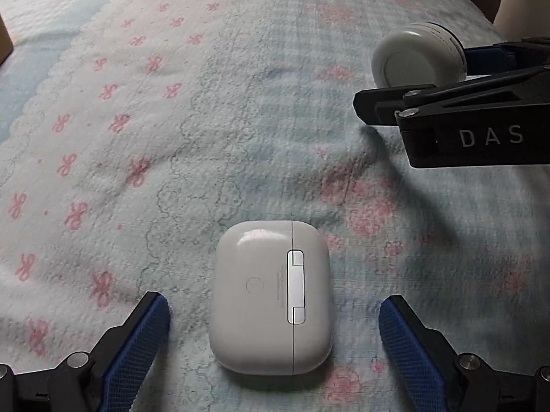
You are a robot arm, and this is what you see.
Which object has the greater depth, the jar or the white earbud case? The jar
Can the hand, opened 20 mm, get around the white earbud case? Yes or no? No
